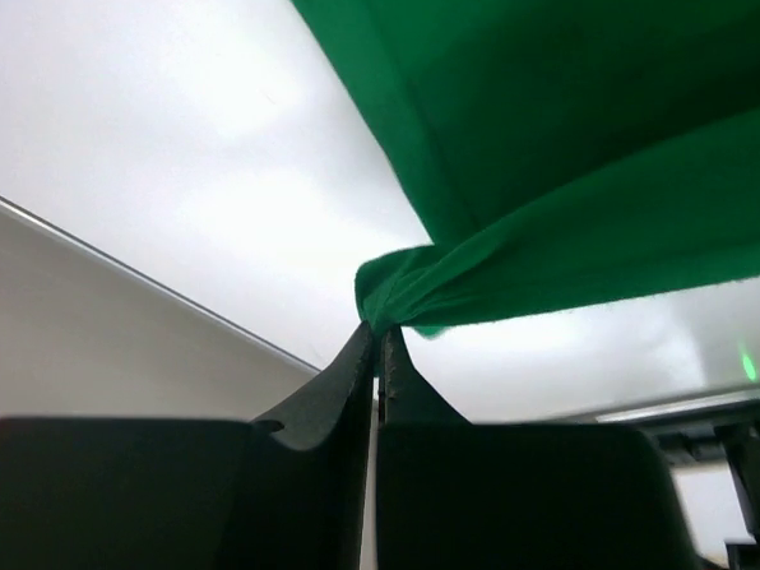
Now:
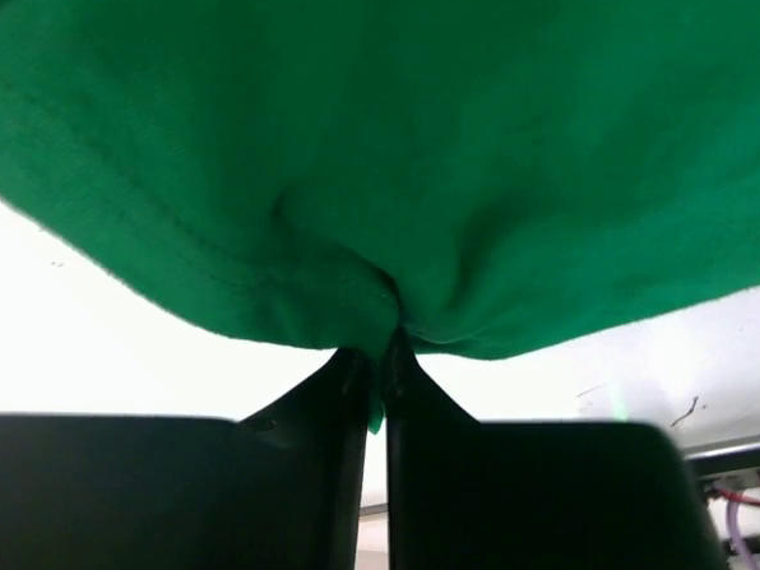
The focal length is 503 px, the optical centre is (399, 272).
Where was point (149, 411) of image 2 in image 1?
[319, 269]
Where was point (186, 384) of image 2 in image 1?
[350, 237]
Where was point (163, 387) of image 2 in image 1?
[333, 239]
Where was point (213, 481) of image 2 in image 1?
on the gripper
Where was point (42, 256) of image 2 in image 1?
[278, 97]
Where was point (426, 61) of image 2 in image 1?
out of view
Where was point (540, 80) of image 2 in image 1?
out of view
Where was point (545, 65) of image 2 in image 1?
out of view
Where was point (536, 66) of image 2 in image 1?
out of view
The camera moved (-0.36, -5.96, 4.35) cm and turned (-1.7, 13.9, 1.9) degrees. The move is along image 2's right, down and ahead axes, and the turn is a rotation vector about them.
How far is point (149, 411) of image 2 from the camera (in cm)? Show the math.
Match in image 1: (319, 269)
Lens distortion: small
Corrected for the turn = (319, 269) rotated by (1.7, -13.9, -1.9) degrees = (186, 258)
Parallax in y = 258 - 411 = -153 px
Pixels from centre = 258 - 272 = -14 px
Depth = (focal length · move down - pixels from centre · move ahead) / parallax = (503 · (-5.96) - (-14) · 4.35) / (-153) = (-2997.88 - (-60.9)) / (-153) = -2936.98 / (-153) = 19.2 cm
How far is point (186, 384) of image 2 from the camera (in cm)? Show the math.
Match in image 1: (350, 237)
Lens distortion: small
Corrected for the turn = (350, 237) rotated by (1.7, -13.9, -1.9) degrees = (219, 223)
Parallax in y = 223 - 384 = -161 px
Pixels from centre = 223 - 272 = -49 px
Depth = (focal length · move down - pixels from centre · move ahead) / parallax = (503 · (-5.96) - (-49) · 4.35) / (-161) = (-2997.88 - (-213.15)) / (-161) = -2784.73 / (-161) = 17.3 cm
